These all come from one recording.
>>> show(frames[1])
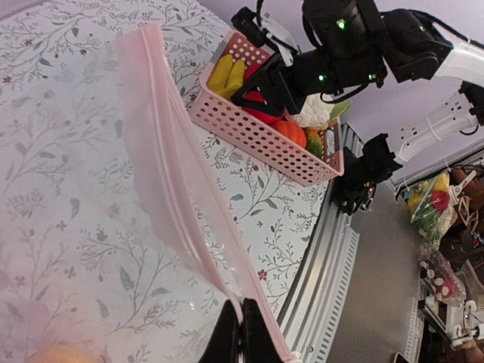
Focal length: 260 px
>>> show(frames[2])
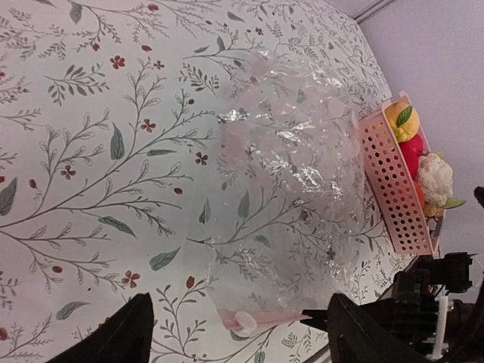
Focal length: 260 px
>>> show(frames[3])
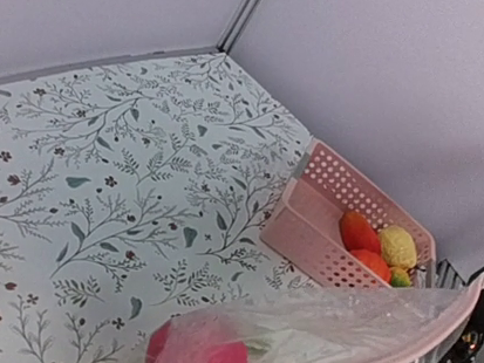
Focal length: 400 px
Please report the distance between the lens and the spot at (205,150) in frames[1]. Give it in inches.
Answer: about 15.8 inches
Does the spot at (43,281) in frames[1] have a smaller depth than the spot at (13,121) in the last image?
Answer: yes
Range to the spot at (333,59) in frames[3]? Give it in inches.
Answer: about 33.1 inches
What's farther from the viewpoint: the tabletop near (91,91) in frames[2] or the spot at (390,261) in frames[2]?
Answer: the spot at (390,261) in frames[2]
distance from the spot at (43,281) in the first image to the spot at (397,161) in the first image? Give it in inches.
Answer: about 23.9 inches
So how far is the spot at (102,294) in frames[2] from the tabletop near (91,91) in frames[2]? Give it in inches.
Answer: about 7.2 inches
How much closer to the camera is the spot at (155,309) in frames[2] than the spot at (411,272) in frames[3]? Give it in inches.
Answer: 17.6 inches
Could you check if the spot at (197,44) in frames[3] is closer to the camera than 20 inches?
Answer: no
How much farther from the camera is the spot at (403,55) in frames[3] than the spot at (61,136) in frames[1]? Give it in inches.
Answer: 18.4 inches
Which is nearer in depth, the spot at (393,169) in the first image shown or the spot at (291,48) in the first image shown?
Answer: the spot at (291,48) in the first image shown
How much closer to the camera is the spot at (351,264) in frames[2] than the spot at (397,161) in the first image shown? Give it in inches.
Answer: 4.4 inches
